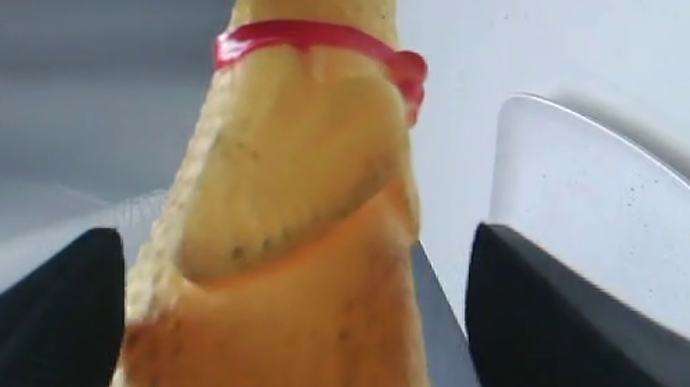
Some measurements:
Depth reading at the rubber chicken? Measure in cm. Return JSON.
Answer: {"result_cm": 10.2}
